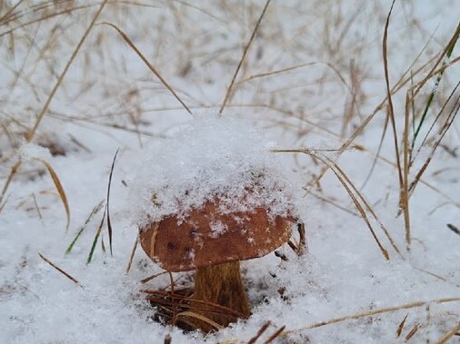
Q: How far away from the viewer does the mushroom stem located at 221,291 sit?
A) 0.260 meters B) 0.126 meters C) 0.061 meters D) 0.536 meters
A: A
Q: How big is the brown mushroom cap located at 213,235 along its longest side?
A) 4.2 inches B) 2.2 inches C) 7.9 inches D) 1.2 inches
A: B
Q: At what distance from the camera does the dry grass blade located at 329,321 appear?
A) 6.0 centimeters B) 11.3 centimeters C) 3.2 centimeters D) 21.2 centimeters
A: D
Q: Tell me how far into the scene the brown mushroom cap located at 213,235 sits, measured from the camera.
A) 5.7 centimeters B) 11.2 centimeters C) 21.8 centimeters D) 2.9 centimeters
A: C
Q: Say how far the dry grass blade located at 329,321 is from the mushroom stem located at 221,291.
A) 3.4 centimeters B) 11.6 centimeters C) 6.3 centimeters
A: C
